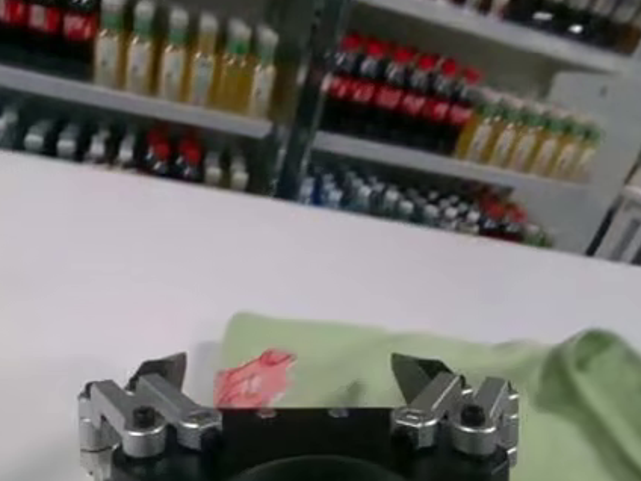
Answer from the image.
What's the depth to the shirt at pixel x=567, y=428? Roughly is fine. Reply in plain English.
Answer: The z-distance from the camera to the shirt at pixel x=567, y=428 is 28 cm.
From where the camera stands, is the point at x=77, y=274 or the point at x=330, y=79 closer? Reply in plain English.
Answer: Of the point at x=77, y=274 and the point at x=330, y=79, nearest the camera position is the point at x=77, y=274.
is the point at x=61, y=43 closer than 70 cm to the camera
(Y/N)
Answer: N
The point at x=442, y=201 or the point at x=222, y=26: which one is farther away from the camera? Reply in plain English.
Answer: Comparing the point at x=442, y=201 with the point at x=222, y=26, the object at greater depth is the point at x=442, y=201.
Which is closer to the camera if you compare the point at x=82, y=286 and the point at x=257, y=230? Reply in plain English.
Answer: Looking at the point at x=82, y=286 and the point at x=257, y=230, the camera sits closer to the point at x=82, y=286.
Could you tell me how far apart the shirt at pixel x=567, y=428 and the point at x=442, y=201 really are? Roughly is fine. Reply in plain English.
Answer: The 3D distance between the shirt at pixel x=567, y=428 and the point at x=442, y=201 comes to 131 cm.
